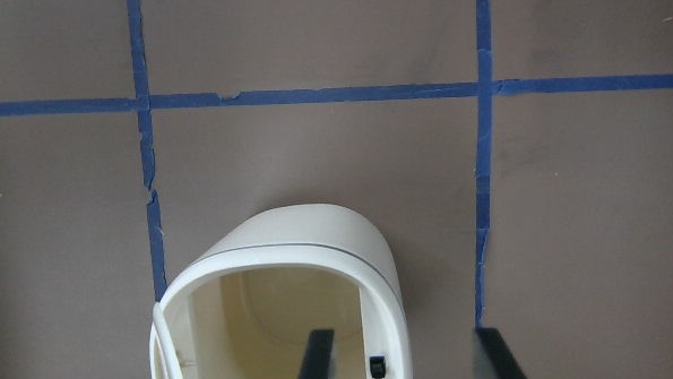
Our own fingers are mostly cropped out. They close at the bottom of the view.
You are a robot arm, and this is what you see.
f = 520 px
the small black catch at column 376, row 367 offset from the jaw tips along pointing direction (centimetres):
9.7
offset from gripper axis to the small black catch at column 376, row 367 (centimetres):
0.7 left; 4.9 down
